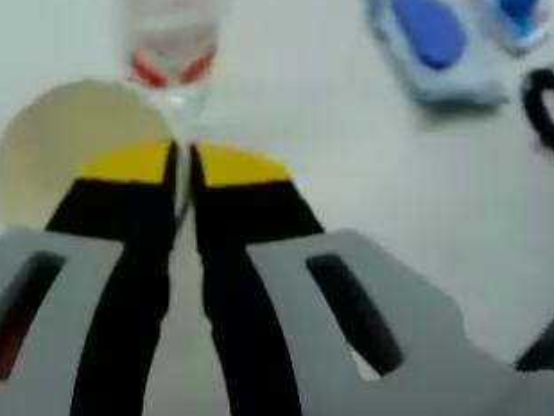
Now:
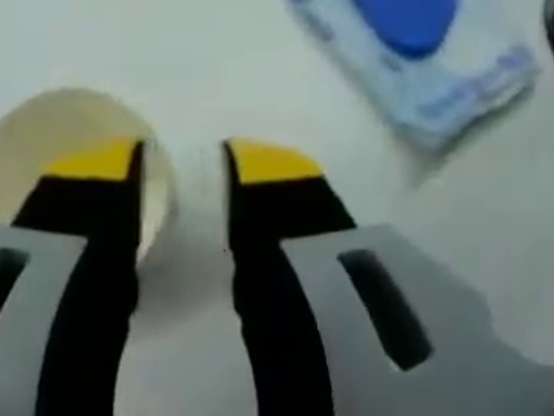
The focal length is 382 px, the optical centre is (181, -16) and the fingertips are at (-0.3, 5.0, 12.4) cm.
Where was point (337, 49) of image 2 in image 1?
[389, 47]
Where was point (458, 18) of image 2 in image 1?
[464, 57]
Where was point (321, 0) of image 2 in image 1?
[385, 22]
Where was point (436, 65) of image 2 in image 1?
[445, 73]
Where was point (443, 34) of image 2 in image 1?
[453, 61]
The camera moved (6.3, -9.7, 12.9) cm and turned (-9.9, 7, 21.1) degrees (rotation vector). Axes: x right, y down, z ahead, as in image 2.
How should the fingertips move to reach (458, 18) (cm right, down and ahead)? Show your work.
Same point in image 1: (464, 57)
Lens distortion: too large to triangulate
Depth by eye ≈ 18.8 cm
Right of the camera ≈ 16.9 cm
Down from the camera ≈ 2.1 cm
From the fingertips = (right, down, depth) - fingertips = (16.9, 2.1, 18.8) - (-0.3, 5.0, 12.4) = (17.2, -2.9, 6.4) cm
Between the fingers? no
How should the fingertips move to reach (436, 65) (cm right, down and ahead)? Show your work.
Same point in image 1: (445, 73)
Lens distortion: too large to triangulate
Depth by eye ≈ 17.3 cm
Right of the camera ≈ 14.1 cm
Down from the camera ≈ 4.5 cm
From the fingertips = (right, down, depth) - fingertips = (14.1, 4.5, 17.3) - (-0.3, 5.0, 12.4) = (14.4, -0.5, 4.9) cm
Between the fingers? no
